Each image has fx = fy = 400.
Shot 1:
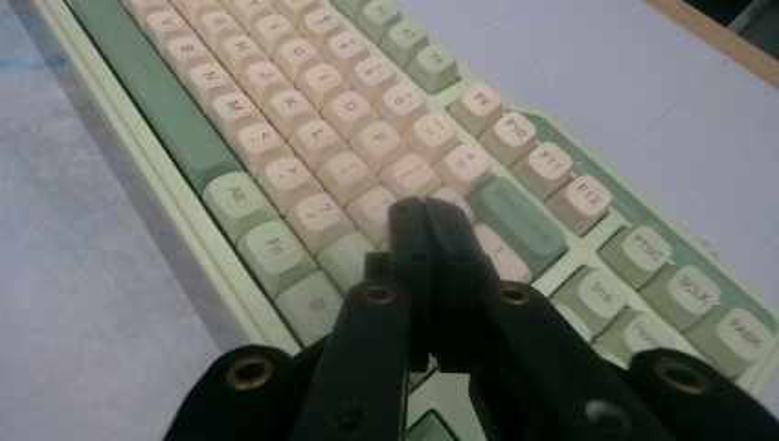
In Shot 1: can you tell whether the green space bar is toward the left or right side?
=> left
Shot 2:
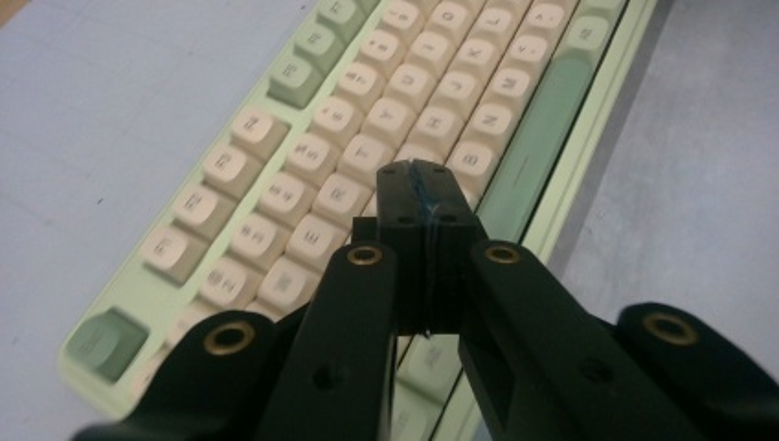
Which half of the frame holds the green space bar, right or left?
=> right
